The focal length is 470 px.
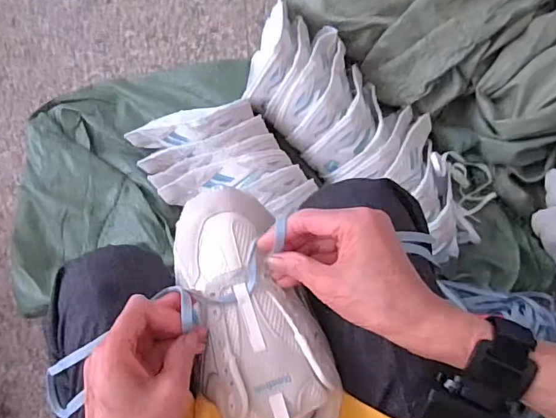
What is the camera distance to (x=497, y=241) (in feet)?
2.789

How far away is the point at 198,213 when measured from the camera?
40.2 centimetres

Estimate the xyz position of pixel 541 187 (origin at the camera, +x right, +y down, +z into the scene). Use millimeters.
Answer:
(476, -37, 891)

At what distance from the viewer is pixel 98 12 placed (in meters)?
0.937

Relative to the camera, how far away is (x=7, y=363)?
2.409 feet

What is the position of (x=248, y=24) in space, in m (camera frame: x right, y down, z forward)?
(-0.063, -0.375, 0.965)

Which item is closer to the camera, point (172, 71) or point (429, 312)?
point (429, 312)

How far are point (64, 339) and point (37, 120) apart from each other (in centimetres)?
57.0

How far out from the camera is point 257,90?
2.647ft

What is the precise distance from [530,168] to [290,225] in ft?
2.387

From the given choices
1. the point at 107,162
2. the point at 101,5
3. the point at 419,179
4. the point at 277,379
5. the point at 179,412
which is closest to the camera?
the point at 179,412

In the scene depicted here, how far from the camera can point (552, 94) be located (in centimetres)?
79.5

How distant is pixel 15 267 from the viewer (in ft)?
2.303

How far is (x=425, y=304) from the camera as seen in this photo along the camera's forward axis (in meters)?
0.323

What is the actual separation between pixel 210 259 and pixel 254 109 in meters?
0.476

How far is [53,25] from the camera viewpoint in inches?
36.31

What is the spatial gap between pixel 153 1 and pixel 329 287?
834mm

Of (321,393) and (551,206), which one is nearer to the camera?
(321,393)

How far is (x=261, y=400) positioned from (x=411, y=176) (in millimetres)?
504

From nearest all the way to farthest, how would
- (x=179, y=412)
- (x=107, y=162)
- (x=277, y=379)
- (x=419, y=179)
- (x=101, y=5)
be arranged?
(x=179, y=412)
(x=277, y=379)
(x=419, y=179)
(x=107, y=162)
(x=101, y=5)

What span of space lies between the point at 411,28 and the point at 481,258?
0.412 metres

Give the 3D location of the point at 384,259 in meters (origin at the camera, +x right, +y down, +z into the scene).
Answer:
(0.073, 0.035, 0.329)
